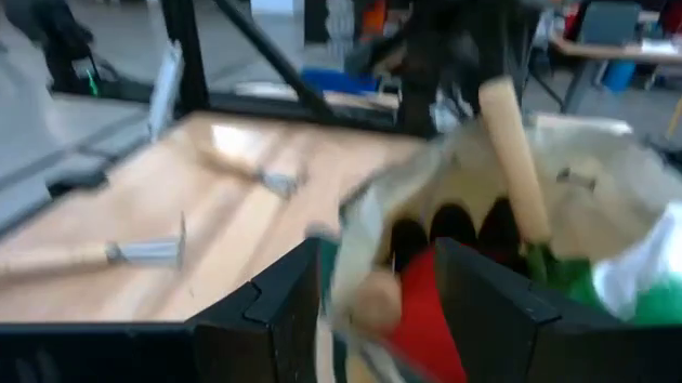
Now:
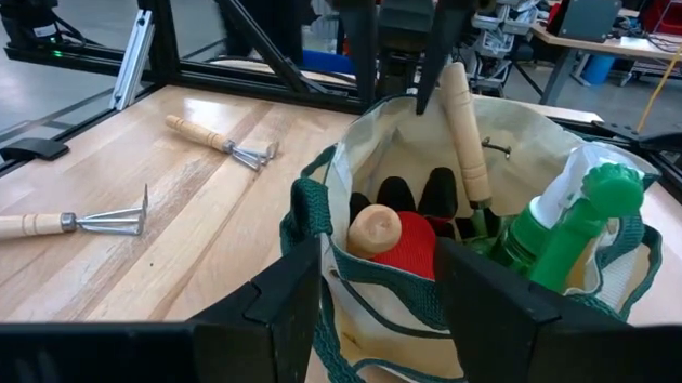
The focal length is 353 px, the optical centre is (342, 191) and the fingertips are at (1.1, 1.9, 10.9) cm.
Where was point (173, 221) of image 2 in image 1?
[209, 249]
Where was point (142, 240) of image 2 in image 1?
[181, 270]
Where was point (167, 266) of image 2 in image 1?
[206, 296]
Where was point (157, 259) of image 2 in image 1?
[196, 288]
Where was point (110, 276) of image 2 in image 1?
[153, 306]
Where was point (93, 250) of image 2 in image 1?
[136, 279]
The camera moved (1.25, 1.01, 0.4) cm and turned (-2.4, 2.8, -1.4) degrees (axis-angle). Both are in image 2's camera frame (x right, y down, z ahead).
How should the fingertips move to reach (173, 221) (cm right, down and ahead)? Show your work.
Match in image 1: (209, 249)
Lens distortion: small
With the camera's turn undone = (209, 249) rotated by (2.4, -2.8, 1.4) degrees = (189, 231)
Disparity in x = 189 − 173 = 16 px
Pixels from centre = 189 − 342 = -153 px
Depth = (focal length × move right − pixels from centre × move ahead) ÷ disparity = (353 × 1.25 − (-153) × 0.4) ÷ 16 = (441.25 − (-61.2)) ÷ 16 = 502.45 ÷ 16 = 31.4 cm
Right of the camera ≈ -15.2 cm
Down from the camera ≈ 2.7 cm
From the fingertips = (right, down, depth) − fingertips = (-15.2, 2.7, 31.4) − (1.1, 1.9, 10.9) = (-16.3, 0.8, 20.5) cm
Between the fingers? no
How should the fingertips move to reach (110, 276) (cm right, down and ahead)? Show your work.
Match in image 1: (153, 306)
Lens distortion: small
With the camera's turn undone = (153, 306) rotated by (2.4, -2.8, 1.4) degrees = (130, 288)
Disparity in x = 130 − 110 = 20 px
Pixels from centre = 130 − 342 = -212 px
Depth = (focal length × move right − pixels from centre × move ahead) ÷ disparity = (353 × 1.25 − (-212) × 0.4) ÷ 20 = (441.25 − (-84.8)) ÷ 20 = 526.05 ÷ 20 = 26.3 cm
Right of the camera ≈ -17.5 cm
Down from the camera ≈ 6.4 cm
From the fingertips = (right, down, depth) − fingertips = (-17.5, 6.4, 26.3) − (1.1, 1.9, 10.9) = (-18.6, 4.5, 15.4) cm
Between the fingers? no
